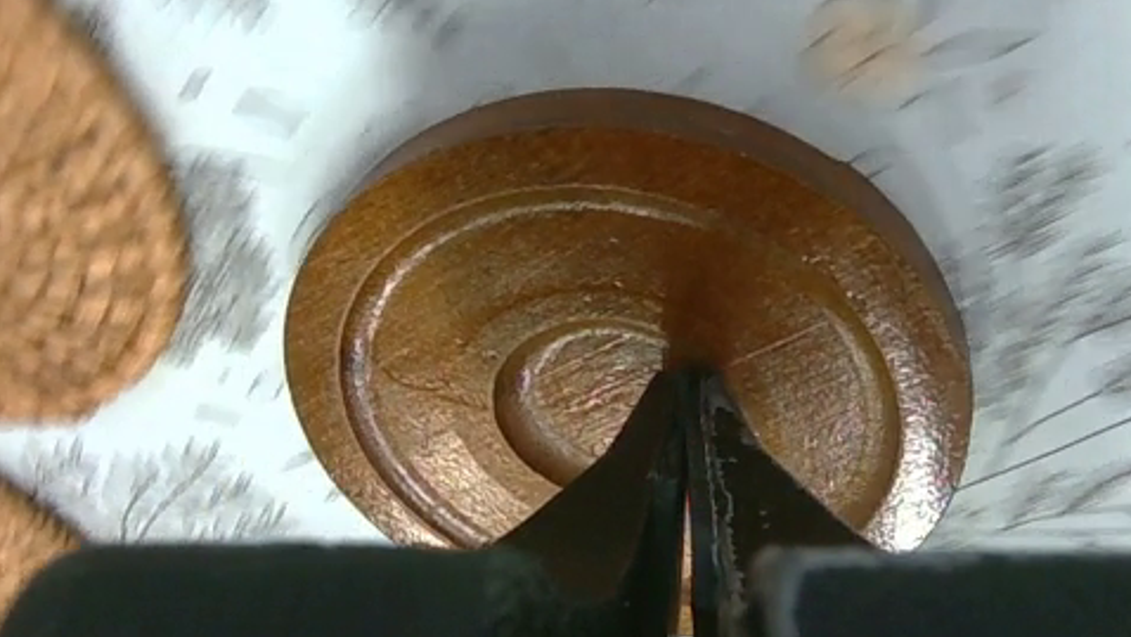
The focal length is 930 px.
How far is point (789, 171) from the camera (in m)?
0.125
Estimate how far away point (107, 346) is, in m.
0.157
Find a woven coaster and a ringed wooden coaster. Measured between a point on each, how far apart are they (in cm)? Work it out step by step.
Woven coaster: pixel (57, 242), depth: about 14.5 cm
Ringed wooden coaster: pixel (557, 242), depth: about 13.4 cm
Offset in the image plane: about 8.1 cm
Depth offset = 14.5 - 13.4 = 1.1 cm
Straight-line distance = sqrt(offset in the image plane^2 + depth offset^2) = sqrt(8.1^2 + 1.1^2) = 8.2 cm
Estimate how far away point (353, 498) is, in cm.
16.7
